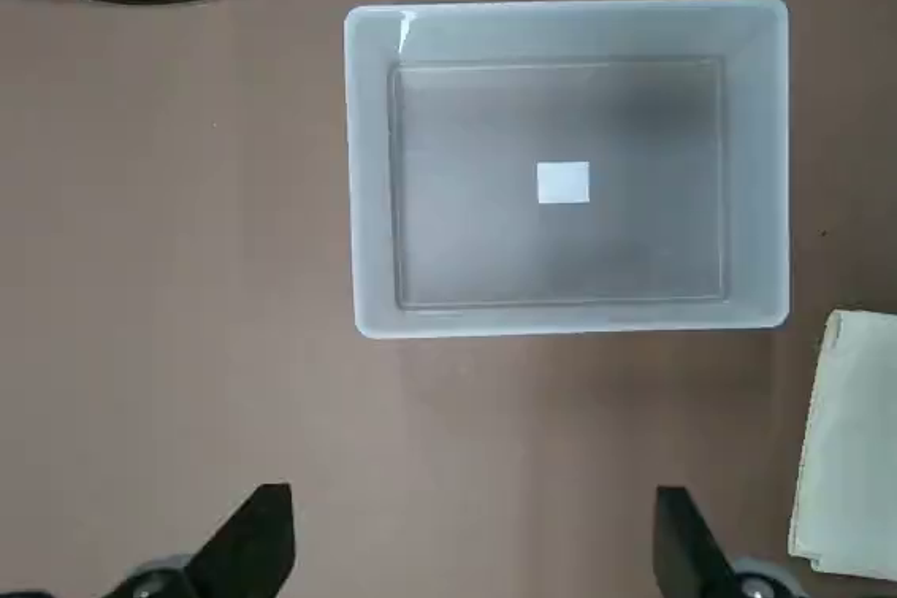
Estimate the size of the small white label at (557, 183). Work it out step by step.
True size: about 4.5 cm
Edges: (538, 183), (588, 183)
Size in pixels = 588 - 538 = 50 px
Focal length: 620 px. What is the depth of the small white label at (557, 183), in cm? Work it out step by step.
Depth = focal length * true size / size in pixels = 620 * 4.5 / 50 = 55.8 cm
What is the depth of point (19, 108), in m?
0.545
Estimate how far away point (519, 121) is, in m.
0.548
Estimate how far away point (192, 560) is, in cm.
10.7
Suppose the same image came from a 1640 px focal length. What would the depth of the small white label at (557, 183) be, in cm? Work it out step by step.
Depth = focal length * true size / size in pixels = 1640 * 4.5 / 50 = 147.6 cm
